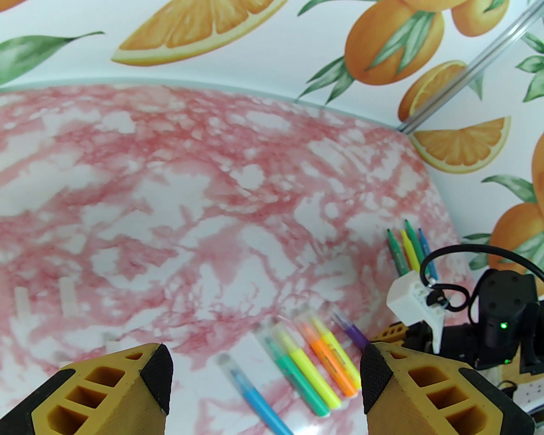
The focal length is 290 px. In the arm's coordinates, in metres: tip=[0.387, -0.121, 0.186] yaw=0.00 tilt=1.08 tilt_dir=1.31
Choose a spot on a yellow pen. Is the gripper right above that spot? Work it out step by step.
Yellow pen: pixel (280, 333)
Where the gripper would land: (166, 361)
Gap right in the picture ≈ 0.117 m
Gap up in the picture ≈ 0.036 m
Picture right, in the arm's axes = (cos(yaw), sin(yaw)) = (cos(0.00), sin(0.00)) = (1.000, 0.000)
Picture up, in the arm's axes = (-sin(yaw), cos(yaw)) = (0.000, 1.000)
Move = gap right × picture right + gap up × picture up = 0.117 × (1.000, 0.000) + 0.036 × (0.000, 1.000) = (0.117, 0.036) m
Target = tip + move = (0.387, -0.121) + (0.117, 0.036) = (0.504, -0.085) m
Distance to move = √(0.117² + 0.036²) = 0.122 m
Lined up (within 0.02 m)? 0.122 ≥ 0.02, so no
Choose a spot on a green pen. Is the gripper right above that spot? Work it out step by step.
Green pen: pixel (291, 372)
Where the gripper would land: (166, 361)
Gap right in the picture ≈ 0.127 m
Gap up in the picture ≈ -0.007 m
Picture right, in the arm's axes = (cos(yaw), sin(yaw)) = (cos(0.00), sin(0.00)) = (1.000, 0.000)
Picture up, in the arm's axes = (-sin(yaw), cos(yaw)) = (0.000, 1.000)
Move = gap right × picture right + gap up × picture up = 0.127 × (1.000, 0.000) + (-0.007) × (0.000, 1.000) = (0.127, -0.007) m
Target = tip + move = (0.387, -0.121) + (0.127, -0.007) = (0.514, -0.128) m
Distance to move = √(0.127² + (-0.007)²) = 0.127 m
Lined up (within 0.02 m)? 0.127 ≥ 0.02, so no
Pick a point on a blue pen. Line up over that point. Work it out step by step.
Blue pen: pixel (256, 401)
Where the gripper would land: (166, 361)
Gap right in the picture ≈ 0.086 m
Gap up in the picture ≈ -0.037 m
Picture right, in the arm's axes = (cos(yaw), sin(yaw)) = (cos(0.00), sin(0.00)) = (1.000, 0.000)
Picture up, in the arm's axes = (-sin(yaw), cos(yaw)) = (0.000, 1.000)
Move = gap right × picture right + gap up × picture up = 0.086 × (1.000, 0.000) + (-0.037) × (0.000, 1.000) = (0.086, -0.037) m
Target = tip + move = (0.387, -0.121) + (0.086, -0.037) = (0.473, -0.158) m
Distance to move = √(0.086² + (-0.037)²) = 0.094 m
Lined up already (within 0.02 m)? 0.094 ≥ 0.02, so no
